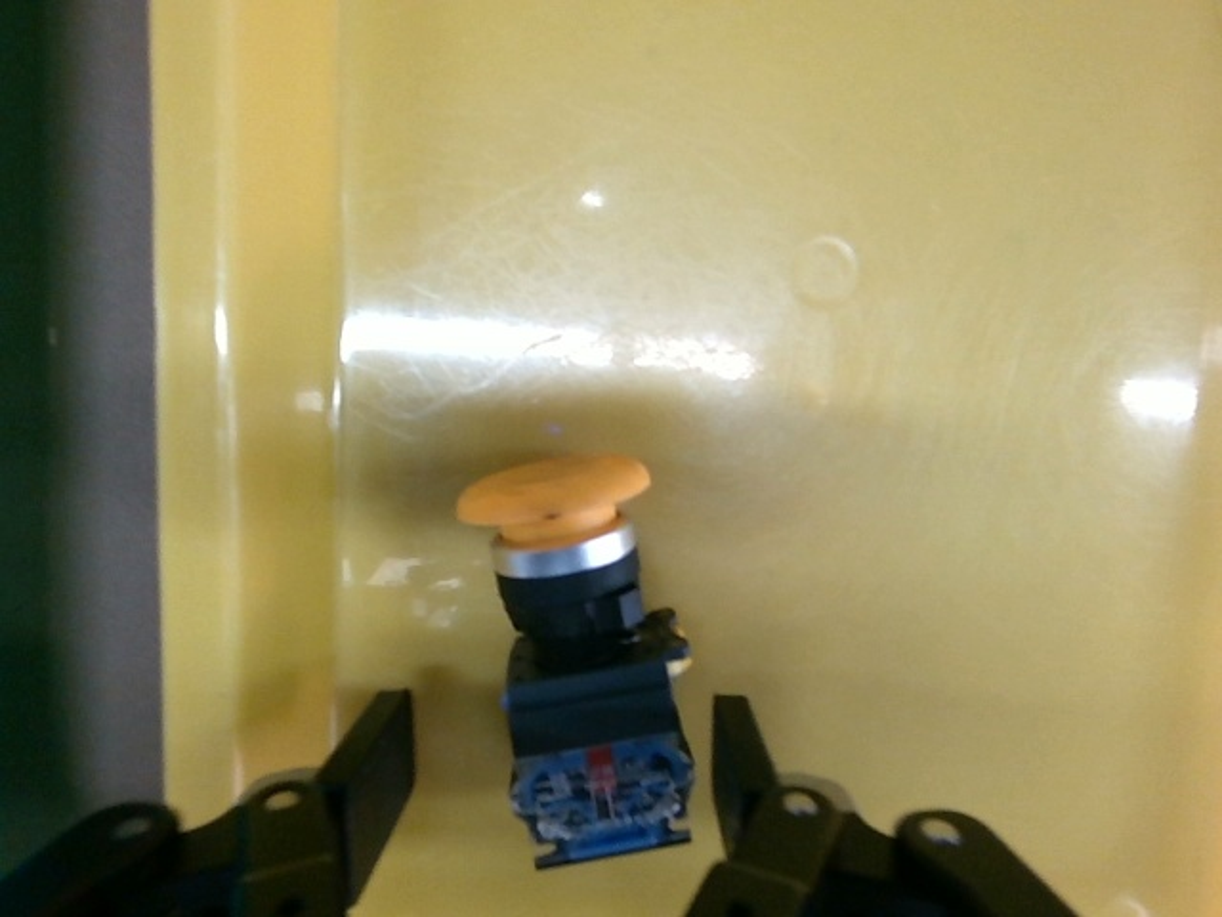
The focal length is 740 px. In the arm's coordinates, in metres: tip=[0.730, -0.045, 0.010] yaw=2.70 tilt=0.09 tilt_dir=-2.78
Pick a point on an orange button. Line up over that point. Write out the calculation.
Orange button: pixel (564, 631)
Spot straight below the gripper: (567, 730)
Gap right in the picture ≈ 0.000 m
Gap up in the picture ≈ 0.028 m
Picture right, in the arm's axes = (cos(yaw), sin(yaw)) = (cos(2.70), sin(2.70)) = (-0.904, 0.427)
Picture up, in the arm's axes = (-sin(yaw), cos(yaw)) = (-0.427, -0.904)
Move = gap right * picture right + gap up * picture up = 0.000 * (-0.904, 0.427) + 0.028 * (-0.427, -0.904) = (-0.012, -0.025) m
New position = tip + move = (0.730, -0.045) + (-0.012, -0.025) = (0.718, -0.070) m
Distance to move = sqrt((-0.012)^2 + (-0.025)^2) = 0.028 m
Lined up before the move (within 0.02 m)? 0.028 >= 0.02, so no
